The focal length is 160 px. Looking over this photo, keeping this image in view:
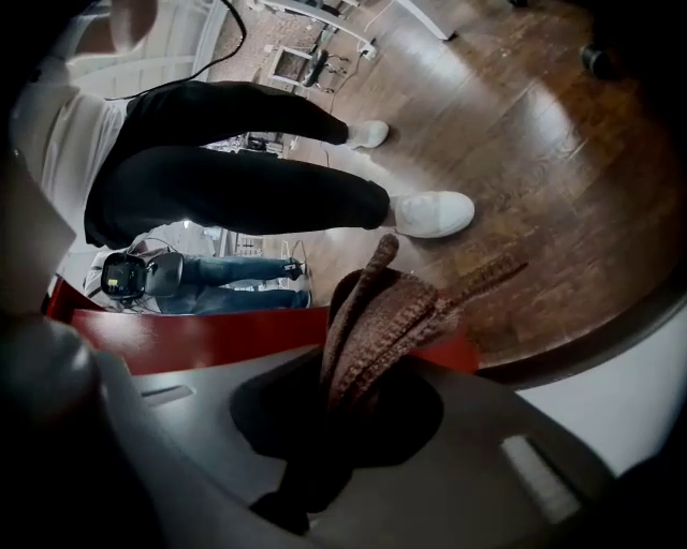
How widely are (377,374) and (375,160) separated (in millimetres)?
593

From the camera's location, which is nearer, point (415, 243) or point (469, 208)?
point (469, 208)

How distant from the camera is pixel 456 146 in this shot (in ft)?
0.834

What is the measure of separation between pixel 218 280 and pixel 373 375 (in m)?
1.019

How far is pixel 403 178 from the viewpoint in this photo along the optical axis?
38.8 centimetres

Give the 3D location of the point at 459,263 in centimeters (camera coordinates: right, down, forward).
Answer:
(23.2, -1.6, 28.0)

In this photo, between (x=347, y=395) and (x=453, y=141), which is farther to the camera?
(x=453, y=141)

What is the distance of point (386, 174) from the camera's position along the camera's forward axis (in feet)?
1.430

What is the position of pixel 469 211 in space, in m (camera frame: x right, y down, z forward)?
(0.232, -0.109, 0.242)

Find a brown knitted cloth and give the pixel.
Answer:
[386, 311]

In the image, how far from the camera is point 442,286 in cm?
31.4

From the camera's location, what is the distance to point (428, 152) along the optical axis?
1.031 feet

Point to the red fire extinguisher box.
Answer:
(216, 338)

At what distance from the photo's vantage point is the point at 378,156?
1.513ft

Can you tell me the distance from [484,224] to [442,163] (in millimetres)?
169

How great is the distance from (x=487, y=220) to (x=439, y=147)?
0.683 ft

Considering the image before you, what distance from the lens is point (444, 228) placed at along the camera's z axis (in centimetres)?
27.6

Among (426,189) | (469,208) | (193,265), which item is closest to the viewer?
(469,208)

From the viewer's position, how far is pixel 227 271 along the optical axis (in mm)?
801
